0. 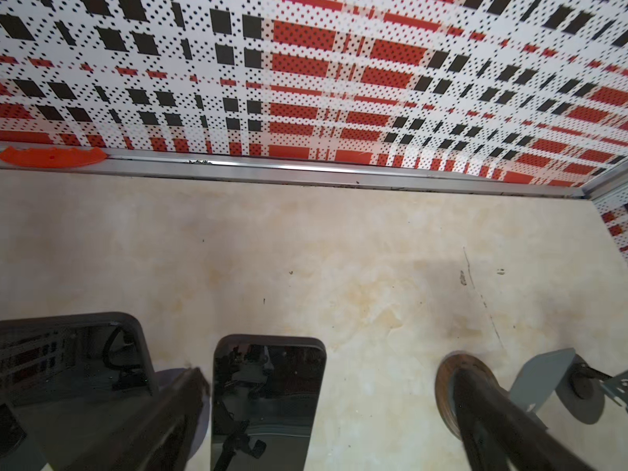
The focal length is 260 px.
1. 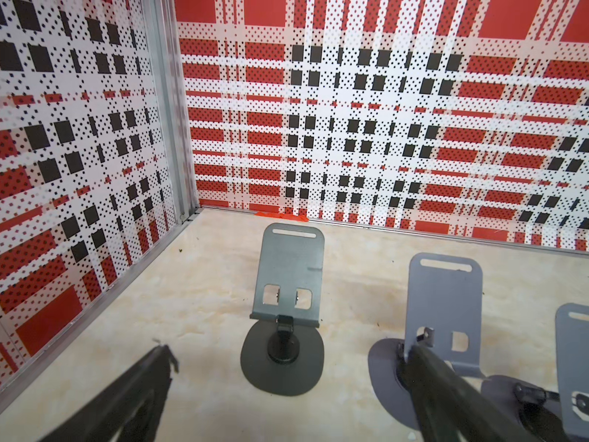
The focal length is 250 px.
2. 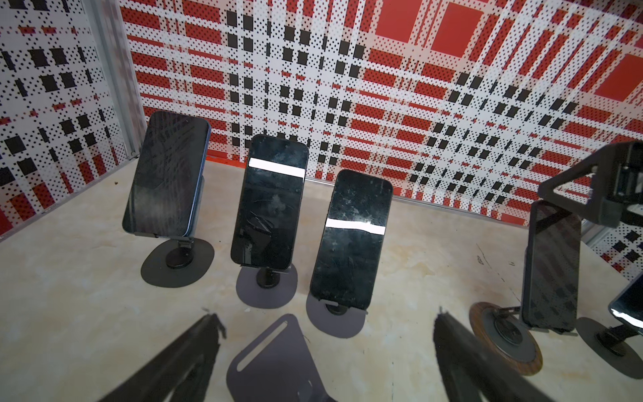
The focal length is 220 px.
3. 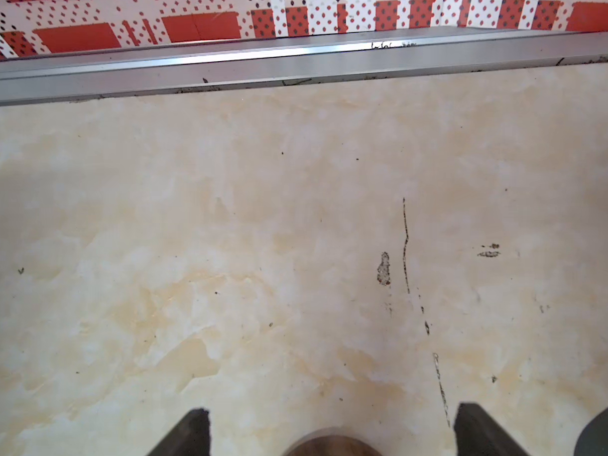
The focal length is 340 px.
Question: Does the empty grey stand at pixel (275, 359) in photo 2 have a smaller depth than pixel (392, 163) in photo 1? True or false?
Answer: True

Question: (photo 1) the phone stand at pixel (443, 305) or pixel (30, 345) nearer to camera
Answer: phone stand at pixel (443, 305)

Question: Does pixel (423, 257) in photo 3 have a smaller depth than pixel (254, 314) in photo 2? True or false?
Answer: True

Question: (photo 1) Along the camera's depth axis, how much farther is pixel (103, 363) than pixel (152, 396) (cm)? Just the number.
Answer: 14.8

